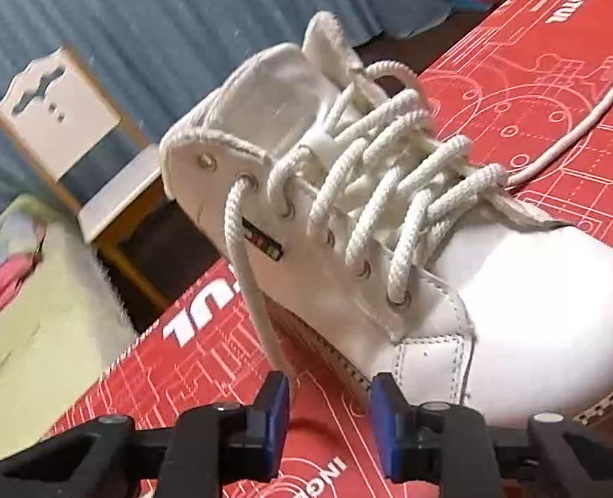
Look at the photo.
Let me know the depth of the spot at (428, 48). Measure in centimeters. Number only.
224.6
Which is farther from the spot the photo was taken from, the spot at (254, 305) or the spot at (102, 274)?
spot at (102, 274)
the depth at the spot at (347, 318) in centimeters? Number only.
19.0
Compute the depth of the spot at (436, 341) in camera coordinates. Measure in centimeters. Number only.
16.4
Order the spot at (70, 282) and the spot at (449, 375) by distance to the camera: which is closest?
spot at (449, 375)
